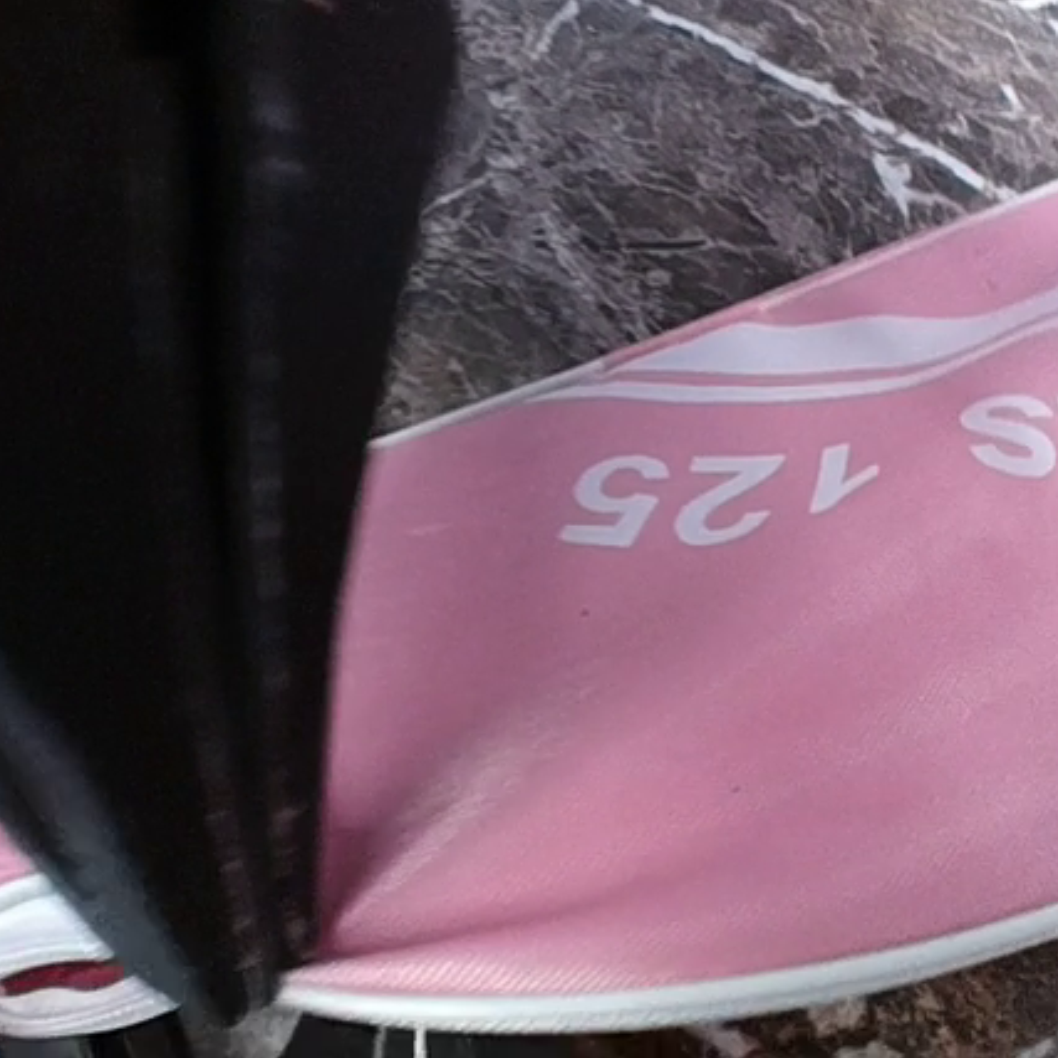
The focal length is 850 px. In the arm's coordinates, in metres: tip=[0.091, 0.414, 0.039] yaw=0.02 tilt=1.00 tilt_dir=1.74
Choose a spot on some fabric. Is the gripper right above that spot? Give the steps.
Fabric: at (764, 714)
Spot straight below the gripper: (421, 898)
Gap right in the image: about 0.040 m
Gap up in the image: about 0.016 m
Image right, in the arm's axes = (cos(yaw), sin(yaw)) = (cos(0.02), sin(0.02)) = (1.000, 0.020)
Image up, in the arm's axes = (-sin(yaw), cos(yaw)) = (-0.020, 1.000)
Move = gap right * image right + gap up * image up = 0.040 * (1.000, 0.020) + 0.016 * (-0.020, 1.000) = (0.040, 0.017) m
Target = tip + move = (0.091, 0.414) + (0.040, 0.017) = (0.131, 0.431) m
Length of the move = sqrt(0.040^2 + 0.017^2) = 0.043 m
Lined up (within 0.02 m)? 0.043 >= 0.02, so no
